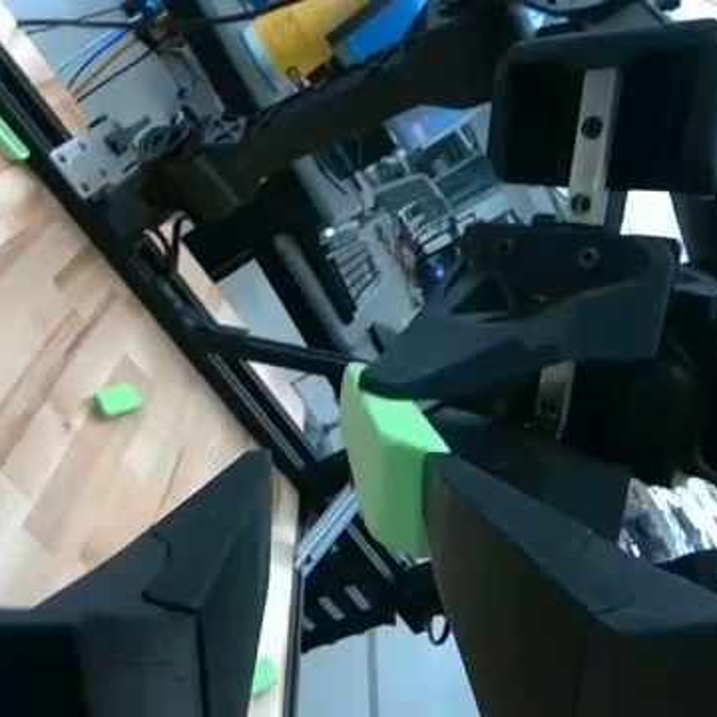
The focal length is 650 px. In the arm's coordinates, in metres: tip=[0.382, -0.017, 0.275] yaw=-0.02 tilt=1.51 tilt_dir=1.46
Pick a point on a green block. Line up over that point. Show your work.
Green block: pixel (389, 435)
Spot straight below the gripper: (349, 476)
Gap right in the image ≈ 0.001 m
Gap up in the image ≈ 0.007 m
Image right, in the arm's axes = (cos(yaw), sin(yaw)) = (cos(-0.02), sin(-0.02)) = (1.000, -0.020)
Image up, in the arm's axes = (-sin(yaw), cos(yaw)) = (0.020, 1.000)
Move = gap right × image right + gap up × image up = 0.001 × (1.000, -0.020) + 0.007 × (0.020, 1.000) = (0.001, 0.007) m
Target = tip + move = (0.382, -0.017) + (0.001, 0.007) = (0.383, -0.010) m
Distance to move = √(0.001² + 0.007²) = 0.007 m
Lined up before moving (within 0.02 m)? 0.007 < 0.02, so yes
